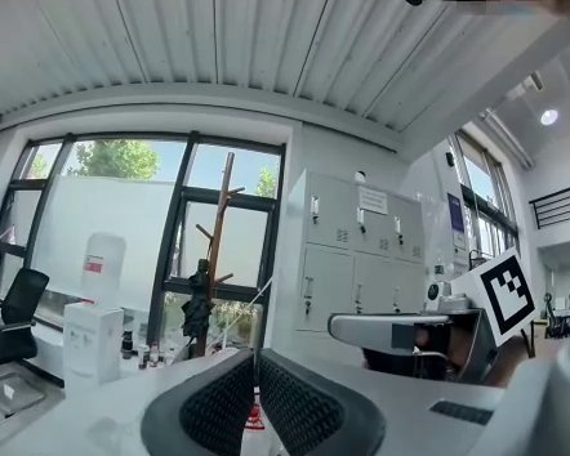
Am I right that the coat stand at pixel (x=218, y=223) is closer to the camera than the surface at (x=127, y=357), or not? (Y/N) Y
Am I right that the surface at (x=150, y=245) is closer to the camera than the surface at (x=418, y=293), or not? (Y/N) N
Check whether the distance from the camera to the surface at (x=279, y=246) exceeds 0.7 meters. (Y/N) Y
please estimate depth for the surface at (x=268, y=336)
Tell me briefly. Looks like 1.33 meters.
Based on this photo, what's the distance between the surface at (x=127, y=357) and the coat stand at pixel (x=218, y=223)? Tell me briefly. Best guess: 1.44 meters.
